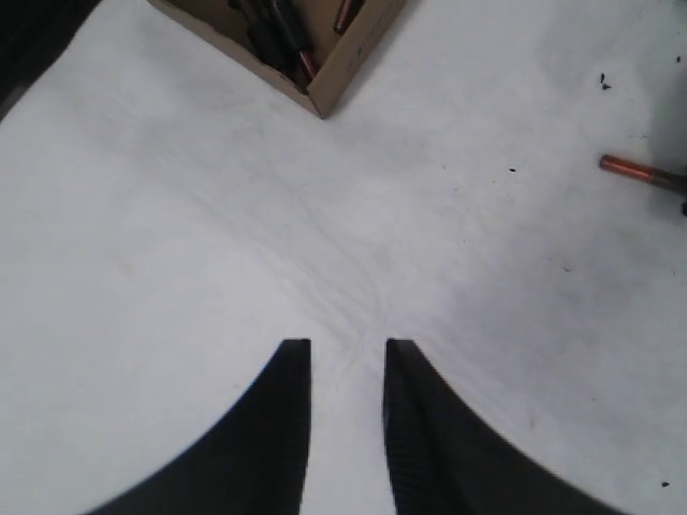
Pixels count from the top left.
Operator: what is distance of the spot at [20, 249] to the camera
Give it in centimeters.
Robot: 36.9 cm
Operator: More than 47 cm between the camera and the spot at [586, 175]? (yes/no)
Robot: No
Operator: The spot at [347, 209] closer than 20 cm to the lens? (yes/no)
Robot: No
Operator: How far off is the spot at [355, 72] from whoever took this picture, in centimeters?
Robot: 34.6 cm
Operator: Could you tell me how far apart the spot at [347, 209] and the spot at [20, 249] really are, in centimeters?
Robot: 22.8 cm
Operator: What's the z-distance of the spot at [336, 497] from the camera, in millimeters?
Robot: 337 mm
